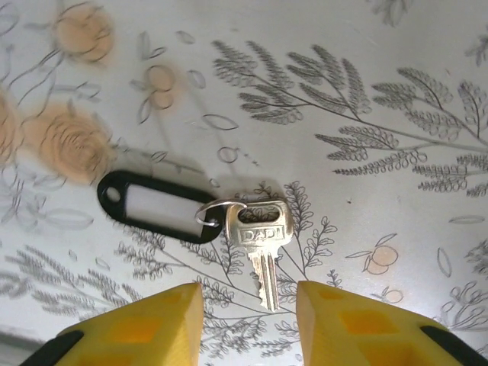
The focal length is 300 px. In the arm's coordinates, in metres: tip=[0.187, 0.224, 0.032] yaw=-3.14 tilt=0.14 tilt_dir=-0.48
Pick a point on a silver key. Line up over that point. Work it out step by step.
Silver key: at (261, 239)
Spot straight below the gripper: (256, 254)
Gap right in the picture ≈ 0.002 m
Gap up in the picture ≈ 0.007 m
Picture right, in the arm's axes = (cos(yaw), sin(yaw)) = (cos(-3.14), sin(-3.14)) = (-1.000, -0.002)
Picture up, in the arm's axes = (-sin(yaw), cos(yaw)) = (0.002, -1.000)
Move = gap right · picture right + gap up · picture up = 0.002 · (-1.000, -0.002) + 0.007 · (0.002, -1.000) = (-0.002, -0.007) m
Target = tip + move = (0.187, 0.224) + (-0.002, -0.007) = (0.185, 0.217) m
Length of the move = √((-0.002)² + (-0.007)²) = 0.007 m
Lined up to begin with (within 0.02 m)? 0.007 < 0.02, so yes
